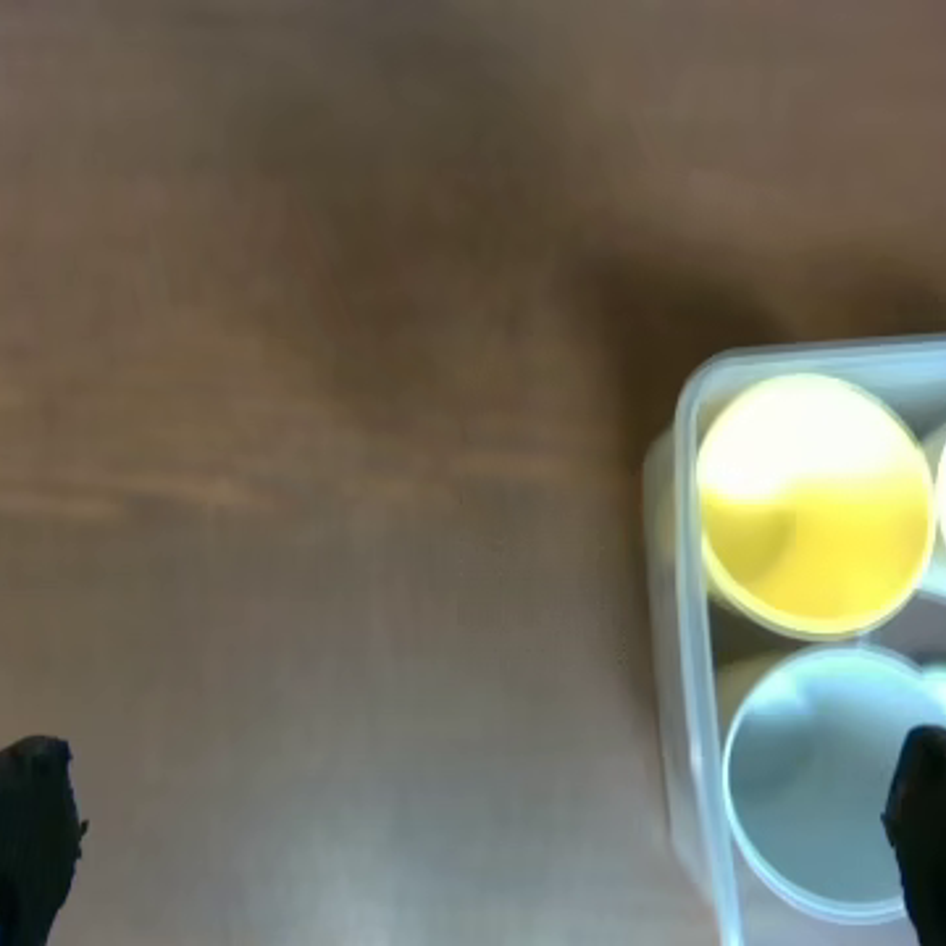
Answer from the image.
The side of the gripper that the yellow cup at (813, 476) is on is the right.
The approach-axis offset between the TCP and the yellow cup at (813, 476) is 193 millimeters.
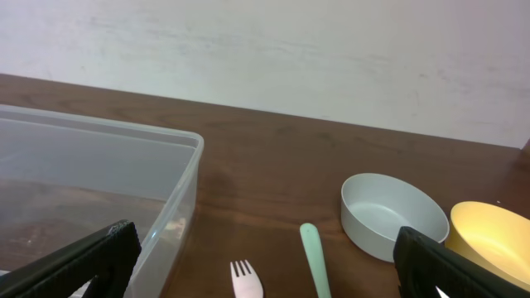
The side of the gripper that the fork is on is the left.
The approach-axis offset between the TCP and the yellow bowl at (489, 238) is 186 millimeters.
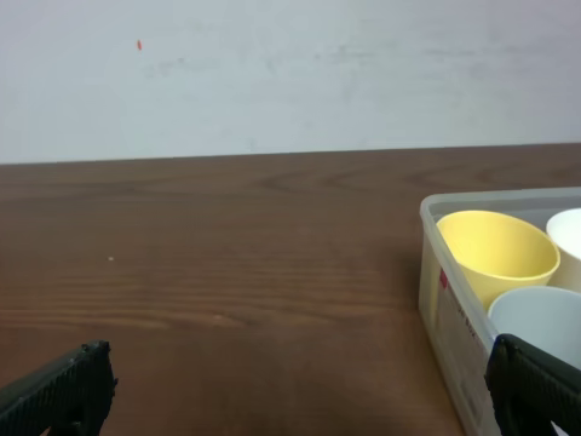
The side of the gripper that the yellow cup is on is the right.
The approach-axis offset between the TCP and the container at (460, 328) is 101 millimeters.
